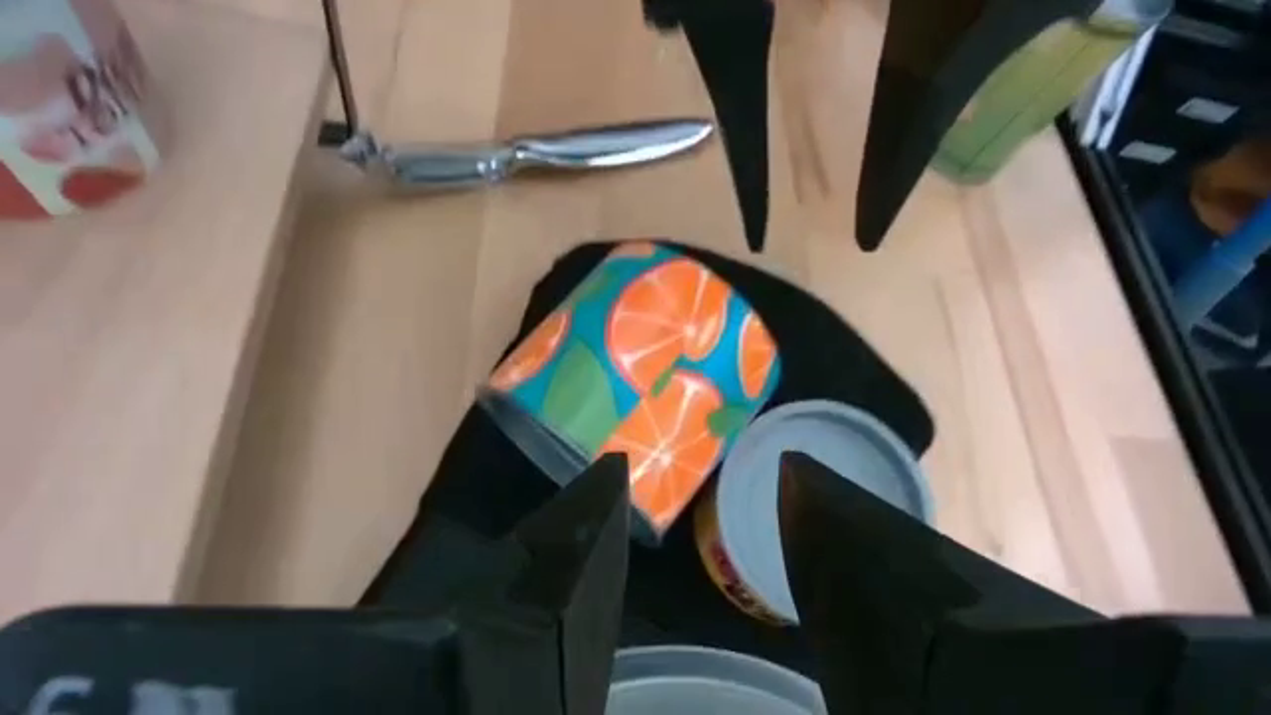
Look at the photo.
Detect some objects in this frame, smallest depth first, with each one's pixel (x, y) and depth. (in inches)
1. orange print can: [78, 122], 5.9 in
2. orange print can: [654, 358], 6.1 in
3. round tin can: [737, 539], 6.9 in
4. black cloth: [483, 483], 7.7 in
5. silver knife: [648, 142], 11.2 in

